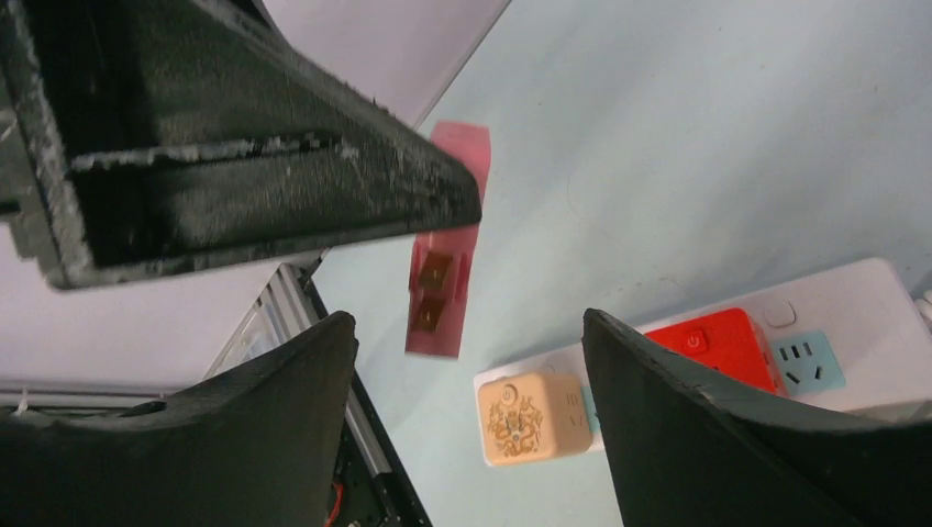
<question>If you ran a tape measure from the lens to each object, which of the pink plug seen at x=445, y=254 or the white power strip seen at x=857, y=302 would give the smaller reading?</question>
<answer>the pink plug</answer>
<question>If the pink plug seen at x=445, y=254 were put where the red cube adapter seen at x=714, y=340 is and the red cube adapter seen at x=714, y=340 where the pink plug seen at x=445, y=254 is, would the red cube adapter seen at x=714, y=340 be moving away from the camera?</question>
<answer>no</answer>
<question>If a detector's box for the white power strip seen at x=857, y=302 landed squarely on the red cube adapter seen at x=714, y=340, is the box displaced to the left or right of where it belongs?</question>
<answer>left</answer>
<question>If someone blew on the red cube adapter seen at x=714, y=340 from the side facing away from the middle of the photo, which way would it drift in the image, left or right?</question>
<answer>left</answer>
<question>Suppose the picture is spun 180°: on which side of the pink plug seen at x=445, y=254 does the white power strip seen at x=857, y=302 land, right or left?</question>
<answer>left</answer>
